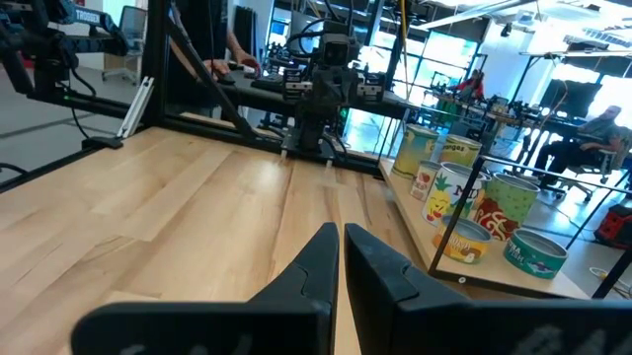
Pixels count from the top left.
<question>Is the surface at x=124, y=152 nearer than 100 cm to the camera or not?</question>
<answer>Yes.</answer>
